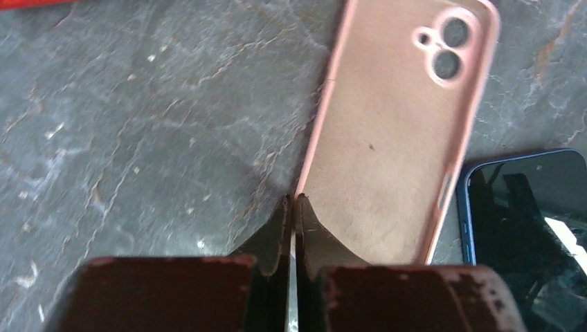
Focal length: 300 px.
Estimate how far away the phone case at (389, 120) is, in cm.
16.3
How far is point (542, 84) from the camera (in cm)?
16.5
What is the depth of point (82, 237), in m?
0.146
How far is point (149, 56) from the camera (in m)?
0.145
